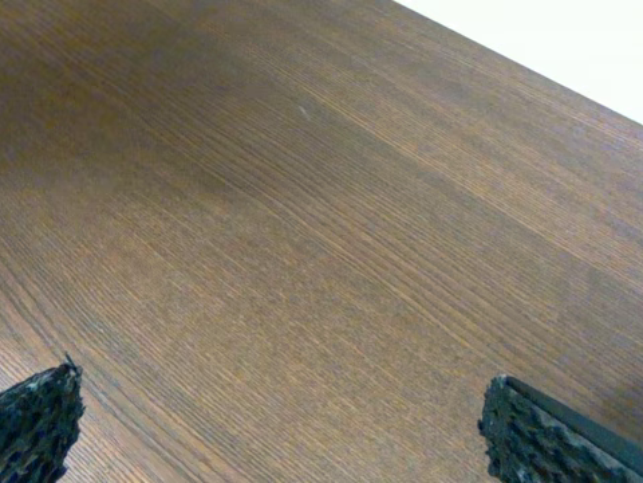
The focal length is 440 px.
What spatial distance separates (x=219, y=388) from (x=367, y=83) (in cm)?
27.4

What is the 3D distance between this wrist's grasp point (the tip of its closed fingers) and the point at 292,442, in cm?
18.0

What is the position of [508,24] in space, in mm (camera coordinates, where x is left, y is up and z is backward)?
(-159, 185, -382)

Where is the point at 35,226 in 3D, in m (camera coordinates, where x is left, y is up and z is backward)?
(0.206, 0.011, -0.297)

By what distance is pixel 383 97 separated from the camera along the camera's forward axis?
37.3 cm

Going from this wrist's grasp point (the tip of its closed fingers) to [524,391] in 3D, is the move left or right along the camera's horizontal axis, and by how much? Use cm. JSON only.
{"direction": "right", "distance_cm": 4.8}

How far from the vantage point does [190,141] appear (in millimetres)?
338

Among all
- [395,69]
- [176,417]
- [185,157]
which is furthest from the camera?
[395,69]

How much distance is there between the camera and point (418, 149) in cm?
35.2

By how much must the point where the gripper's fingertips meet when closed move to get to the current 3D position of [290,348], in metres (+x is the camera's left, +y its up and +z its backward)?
(0.013, -0.034, -0.182)

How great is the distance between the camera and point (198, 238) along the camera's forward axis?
0.304m

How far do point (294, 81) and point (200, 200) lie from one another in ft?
0.453

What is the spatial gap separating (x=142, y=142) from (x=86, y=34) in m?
0.141

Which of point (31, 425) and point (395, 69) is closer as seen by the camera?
point (31, 425)

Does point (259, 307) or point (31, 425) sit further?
point (259, 307)

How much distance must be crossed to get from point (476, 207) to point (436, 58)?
0.154m

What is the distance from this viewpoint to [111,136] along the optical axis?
33.5cm

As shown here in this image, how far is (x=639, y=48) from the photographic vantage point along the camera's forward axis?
342 millimetres

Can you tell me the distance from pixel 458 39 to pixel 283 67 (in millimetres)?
167

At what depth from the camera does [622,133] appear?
0.375 metres

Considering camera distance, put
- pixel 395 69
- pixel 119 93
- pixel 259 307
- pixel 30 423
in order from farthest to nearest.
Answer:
pixel 395 69 > pixel 119 93 > pixel 259 307 > pixel 30 423

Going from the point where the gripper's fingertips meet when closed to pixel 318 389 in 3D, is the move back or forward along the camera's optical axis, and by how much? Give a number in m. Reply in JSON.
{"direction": "forward", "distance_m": 0.173}

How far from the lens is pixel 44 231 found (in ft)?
0.970

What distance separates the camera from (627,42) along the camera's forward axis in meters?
0.342

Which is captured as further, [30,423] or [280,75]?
[280,75]

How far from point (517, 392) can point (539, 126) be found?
0.339 meters

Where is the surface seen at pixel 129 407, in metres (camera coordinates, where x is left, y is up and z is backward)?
(0.116, -0.100, -0.253)
